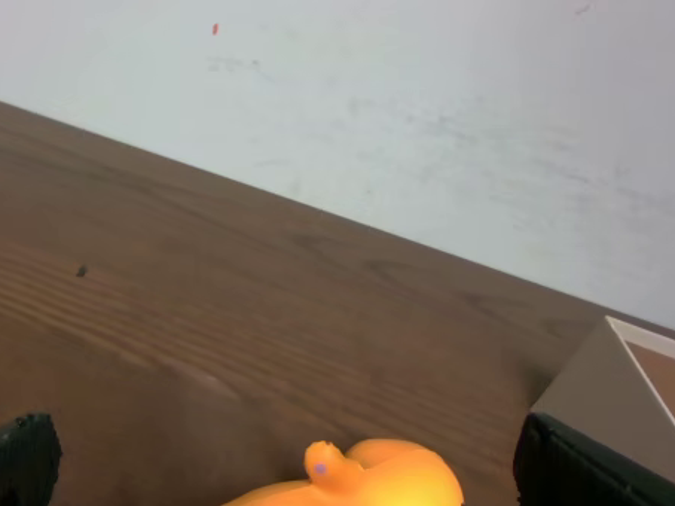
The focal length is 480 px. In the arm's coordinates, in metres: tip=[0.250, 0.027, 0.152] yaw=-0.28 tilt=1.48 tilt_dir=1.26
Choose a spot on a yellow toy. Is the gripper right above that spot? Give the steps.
Yellow toy: at (382, 491)
Where the gripper would land: below the image
Error right in the image: about 0.077 m
Error up in the image: about 0.065 m
Image right, in the arm's axes = (cos(yaw), sin(yaw)) = (cos(-0.28), sin(-0.28)) = (0.961, -0.276)
Image up, in the arm's axes = (-sin(yaw), cos(yaw)) = (0.276, 0.961)
Move = error right * image right + error up * image up = 0.077 * (0.961, -0.276) + 0.065 * (0.276, 0.961) = (0.092, 0.041) m
New position = tip + move = (0.250, 0.027) + (0.092, 0.041) = (0.342, 0.068) m
Length of the move = sqrt(0.092^2 + 0.041^2) = 0.101 m
Lined up (within 0.02 m)? 0.101 >= 0.02, so no
